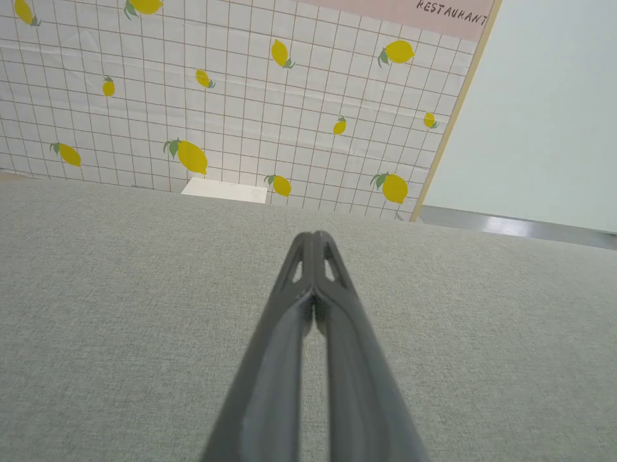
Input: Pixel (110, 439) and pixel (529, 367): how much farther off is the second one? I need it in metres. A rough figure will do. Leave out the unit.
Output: 0.09
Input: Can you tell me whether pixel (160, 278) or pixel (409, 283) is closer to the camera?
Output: pixel (160, 278)
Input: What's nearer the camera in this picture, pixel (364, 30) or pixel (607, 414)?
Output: pixel (607, 414)
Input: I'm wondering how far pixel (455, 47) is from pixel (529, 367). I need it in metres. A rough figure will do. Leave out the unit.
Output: 0.76
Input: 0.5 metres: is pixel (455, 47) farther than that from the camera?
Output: Yes.
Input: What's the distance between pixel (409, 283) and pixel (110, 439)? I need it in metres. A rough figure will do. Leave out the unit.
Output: 0.25
